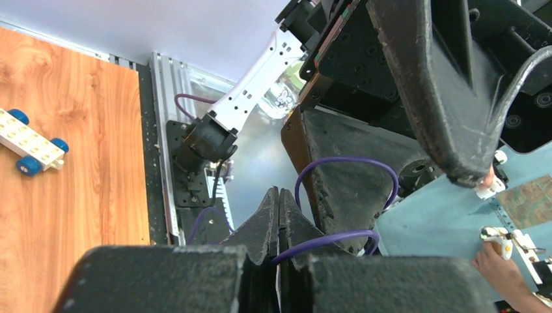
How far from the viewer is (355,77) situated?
0.134 metres

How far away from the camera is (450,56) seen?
90 mm

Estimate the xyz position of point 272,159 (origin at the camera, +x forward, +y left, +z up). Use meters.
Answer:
(0.788, 0.024, -0.001)

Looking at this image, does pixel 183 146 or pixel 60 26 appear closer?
pixel 183 146

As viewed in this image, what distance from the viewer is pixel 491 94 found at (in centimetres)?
9.3

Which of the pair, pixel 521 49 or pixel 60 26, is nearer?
pixel 521 49

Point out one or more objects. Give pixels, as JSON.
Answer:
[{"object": "purple cable", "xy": [338, 237]}]

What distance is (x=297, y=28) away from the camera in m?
0.467

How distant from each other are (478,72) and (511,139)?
102 millimetres

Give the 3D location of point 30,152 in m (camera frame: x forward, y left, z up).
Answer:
(0.383, 0.345, 0.009)

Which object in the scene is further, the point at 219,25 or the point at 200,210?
the point at 219,25

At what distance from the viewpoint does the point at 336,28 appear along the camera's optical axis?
12.4 centimetres

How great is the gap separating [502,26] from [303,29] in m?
0.396

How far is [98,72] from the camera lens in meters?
0.556

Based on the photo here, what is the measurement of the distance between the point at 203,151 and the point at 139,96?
0.227 meters

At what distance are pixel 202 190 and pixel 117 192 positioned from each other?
0.153m

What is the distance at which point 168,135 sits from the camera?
1.904 feet

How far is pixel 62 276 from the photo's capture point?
36.0cm
